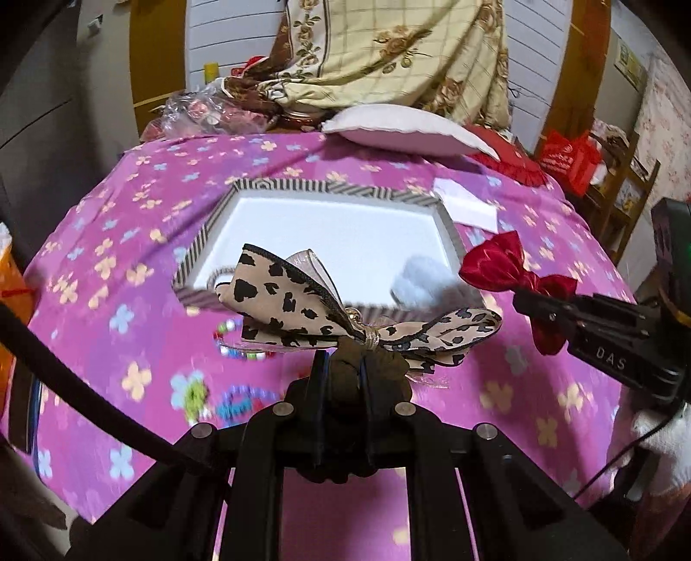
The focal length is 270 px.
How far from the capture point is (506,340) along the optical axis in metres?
0.27

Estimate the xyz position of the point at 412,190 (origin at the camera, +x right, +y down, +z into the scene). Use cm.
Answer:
(13.0, -19.4, 48.1)

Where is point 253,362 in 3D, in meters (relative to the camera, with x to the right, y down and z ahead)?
(-0.086, 0.068, 0.231)

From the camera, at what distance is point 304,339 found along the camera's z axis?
0.13 meters

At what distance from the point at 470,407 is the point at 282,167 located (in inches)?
20.11

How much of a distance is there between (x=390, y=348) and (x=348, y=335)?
0.083 ft

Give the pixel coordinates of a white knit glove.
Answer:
(665, 449)

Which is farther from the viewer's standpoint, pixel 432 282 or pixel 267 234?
pixel 267 234

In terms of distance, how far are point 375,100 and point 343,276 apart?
73.3 cm

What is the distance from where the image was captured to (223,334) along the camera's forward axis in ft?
0.80

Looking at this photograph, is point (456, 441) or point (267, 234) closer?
point (456, 441)

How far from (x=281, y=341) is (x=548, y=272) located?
467 mm

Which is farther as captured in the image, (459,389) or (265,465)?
(459,389)

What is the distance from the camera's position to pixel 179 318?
24.9cm

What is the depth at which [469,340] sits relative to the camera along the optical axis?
0.420ft

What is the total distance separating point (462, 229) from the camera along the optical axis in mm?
409

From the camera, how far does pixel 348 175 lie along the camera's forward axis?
1.612ft

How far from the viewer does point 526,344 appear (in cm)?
27.1
